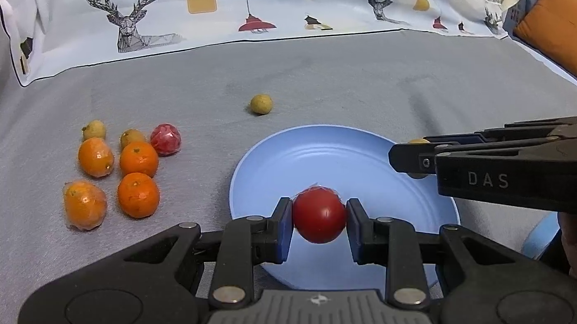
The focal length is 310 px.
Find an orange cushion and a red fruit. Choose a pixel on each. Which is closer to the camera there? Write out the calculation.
Orange cushion: at (563, 26), depth ~ 106.0 cm
Red fruit: at (317, 210), depth ~ 13.6 cm
Depths: 13.6 < 106.0
Closer to the camera: red fruit
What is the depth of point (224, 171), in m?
0.28
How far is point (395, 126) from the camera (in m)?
0.40
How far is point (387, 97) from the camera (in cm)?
45.8
